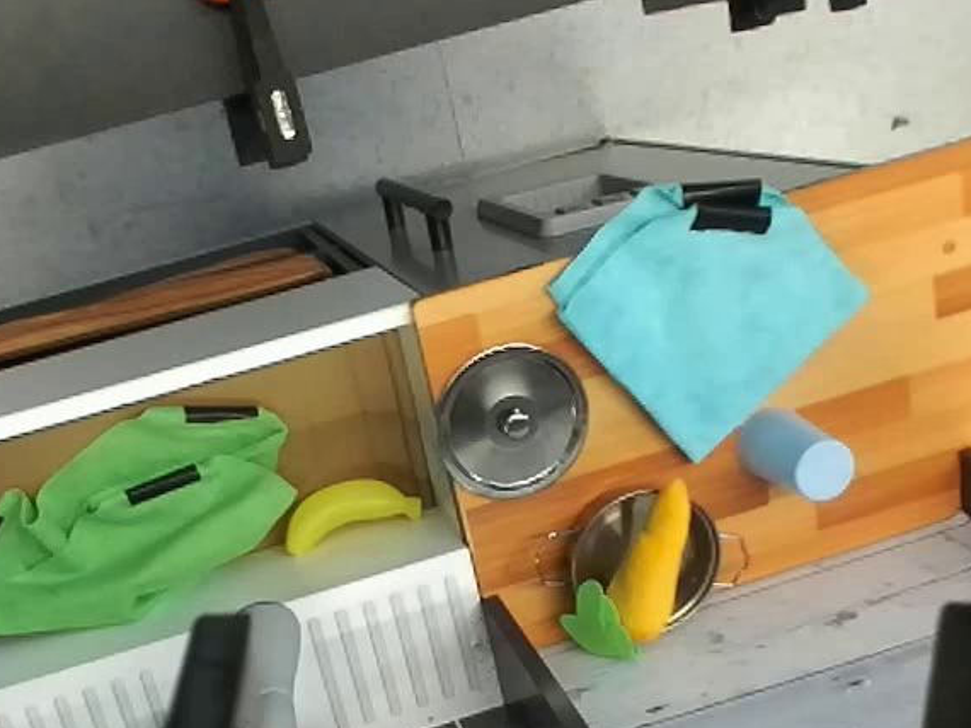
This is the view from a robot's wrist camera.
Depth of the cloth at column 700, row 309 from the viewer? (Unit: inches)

Depth: 29.1 in.

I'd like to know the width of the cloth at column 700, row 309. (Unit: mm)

About 144 mm across.

